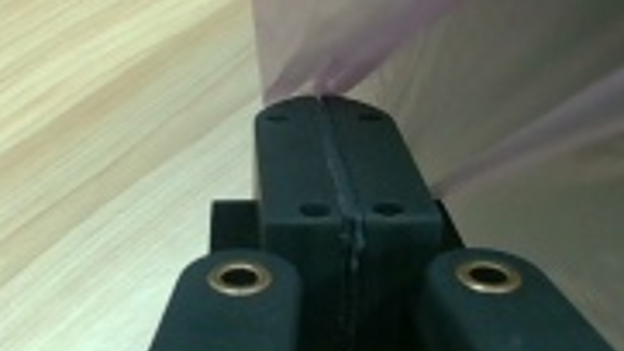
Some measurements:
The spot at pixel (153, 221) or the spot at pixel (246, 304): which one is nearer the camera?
Pretty sure it's the spot at pixel (246, 304).
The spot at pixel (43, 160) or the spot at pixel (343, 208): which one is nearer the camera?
Pretty sure it's the spot at pixel (343, 208).
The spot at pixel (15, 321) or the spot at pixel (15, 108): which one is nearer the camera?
Pretty sure it's the spot at pixel (15, 321).
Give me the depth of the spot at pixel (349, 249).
About 8.6 cm.
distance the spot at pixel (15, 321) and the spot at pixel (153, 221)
I'd say 5.3 cm.
